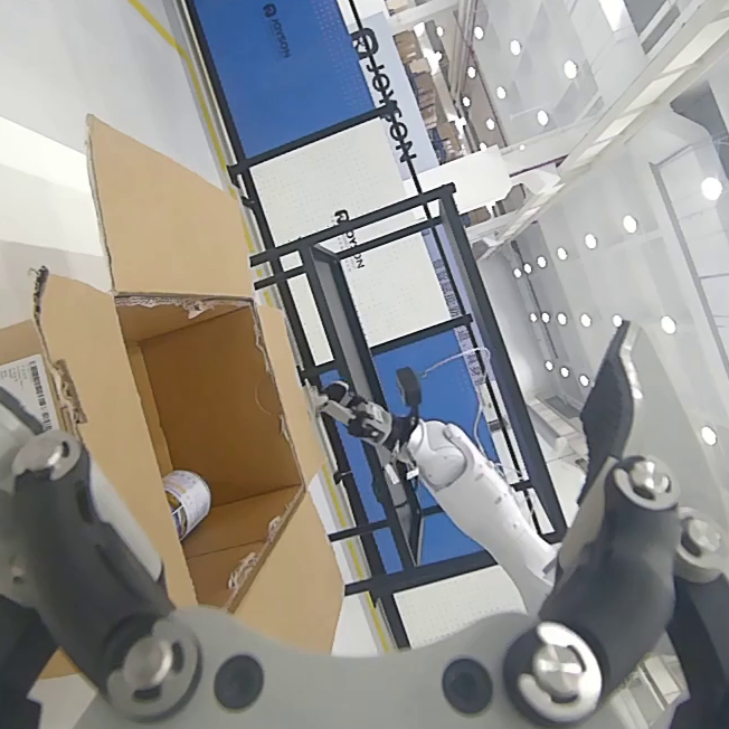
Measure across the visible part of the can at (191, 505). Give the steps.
Actual size: about 5.8 cm
Edges: (182, 469), (197, 526)
Size in the image = sqrt((197 - 182)^2 + (526 - 469)^2) = 59 px
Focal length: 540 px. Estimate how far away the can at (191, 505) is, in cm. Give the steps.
Distance from the camera = focal length * actual size / size in the image = 540 * 5.8 / 59 = 53.1 cm
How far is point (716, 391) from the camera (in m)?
5.199
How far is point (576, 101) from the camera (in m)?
5.357
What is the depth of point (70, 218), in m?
0.599
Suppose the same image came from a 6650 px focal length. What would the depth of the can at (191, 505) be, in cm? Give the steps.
Distance from the camera = focal length * actual size / size in the image = 6650 * 5.8 / 59 = 653.7 cm
